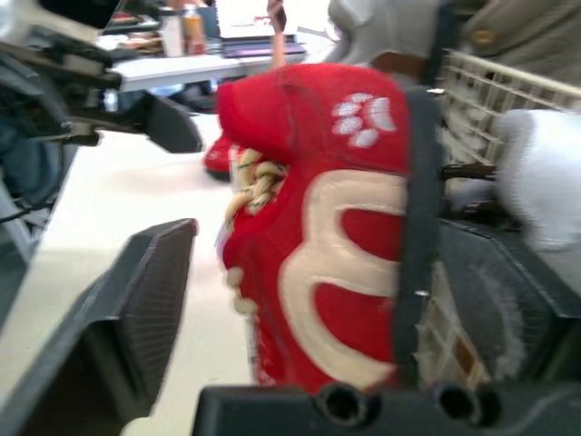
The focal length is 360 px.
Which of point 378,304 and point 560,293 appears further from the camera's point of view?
point 378,304

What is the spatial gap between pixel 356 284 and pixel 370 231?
0.015m

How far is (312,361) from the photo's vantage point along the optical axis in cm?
10.5

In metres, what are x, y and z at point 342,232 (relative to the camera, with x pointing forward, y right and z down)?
(0.100, 0.015, 0.005)

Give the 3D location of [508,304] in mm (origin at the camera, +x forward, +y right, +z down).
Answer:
(70, 45, 18)

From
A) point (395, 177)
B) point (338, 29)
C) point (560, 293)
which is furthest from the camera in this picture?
point (338, 29)

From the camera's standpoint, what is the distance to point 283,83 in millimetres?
106

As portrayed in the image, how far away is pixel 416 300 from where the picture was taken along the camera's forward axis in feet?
0.279

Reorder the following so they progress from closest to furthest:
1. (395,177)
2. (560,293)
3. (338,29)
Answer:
(560,293) → (395,177) → (338,29)

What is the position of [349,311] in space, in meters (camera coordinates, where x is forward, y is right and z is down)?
(0.100, 0.017, 0.027)

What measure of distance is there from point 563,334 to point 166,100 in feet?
0.802

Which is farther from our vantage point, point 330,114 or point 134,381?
point 330,114

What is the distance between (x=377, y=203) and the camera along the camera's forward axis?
96 millimetres

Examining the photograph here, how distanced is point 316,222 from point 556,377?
0.206 feet

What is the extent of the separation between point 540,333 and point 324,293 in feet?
0.171

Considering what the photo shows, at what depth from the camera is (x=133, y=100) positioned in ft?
0.775

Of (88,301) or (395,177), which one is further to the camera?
(395,177)

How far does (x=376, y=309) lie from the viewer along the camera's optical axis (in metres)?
0.099

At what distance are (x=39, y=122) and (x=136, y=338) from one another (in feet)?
0.448

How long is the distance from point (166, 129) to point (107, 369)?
203mm

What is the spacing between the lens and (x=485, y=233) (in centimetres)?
8.1

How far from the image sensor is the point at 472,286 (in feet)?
0.281

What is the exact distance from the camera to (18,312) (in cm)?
27.8
